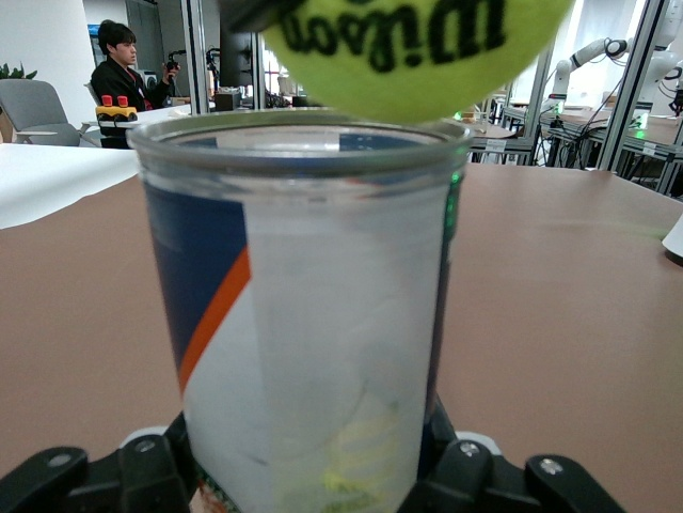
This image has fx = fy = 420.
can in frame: yes
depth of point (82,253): 52.0 centimeters
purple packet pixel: not found
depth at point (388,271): 8.1 centimeters
